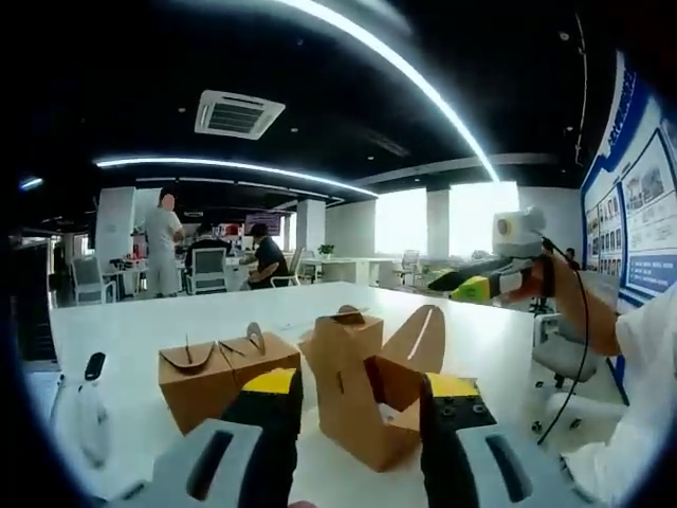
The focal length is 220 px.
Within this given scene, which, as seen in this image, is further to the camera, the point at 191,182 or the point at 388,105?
the point at 191,182

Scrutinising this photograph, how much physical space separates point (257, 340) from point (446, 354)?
0.382 metres

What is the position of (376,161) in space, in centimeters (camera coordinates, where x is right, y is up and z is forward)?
(41.4, 207.1, 383.4)

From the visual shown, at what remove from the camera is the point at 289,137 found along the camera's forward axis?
8.940ft

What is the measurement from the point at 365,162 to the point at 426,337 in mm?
4175

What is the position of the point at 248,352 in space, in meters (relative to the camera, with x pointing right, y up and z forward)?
(-0.140, -0.108, 0.258)

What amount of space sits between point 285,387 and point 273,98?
249.0 centimetres

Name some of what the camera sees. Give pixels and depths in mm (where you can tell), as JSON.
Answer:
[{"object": "open paper box", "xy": [366, 386], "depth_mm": 155}, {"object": "closed box", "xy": [222, 376], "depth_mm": 204}, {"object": "white table", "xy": [149, 323]}]

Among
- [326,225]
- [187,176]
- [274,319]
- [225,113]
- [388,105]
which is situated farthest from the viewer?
[326,225]

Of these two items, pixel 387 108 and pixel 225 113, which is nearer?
pixel 225 113

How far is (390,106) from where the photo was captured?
210.5cm

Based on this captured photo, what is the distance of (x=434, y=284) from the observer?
0.282 m

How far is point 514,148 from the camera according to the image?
2491 millimetres

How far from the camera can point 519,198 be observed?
3.305 meters

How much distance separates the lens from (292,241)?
587.5 centimetres

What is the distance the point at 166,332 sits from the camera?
0.429 m

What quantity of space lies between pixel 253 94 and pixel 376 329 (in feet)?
7.562

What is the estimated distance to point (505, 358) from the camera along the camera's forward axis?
1.259 feet
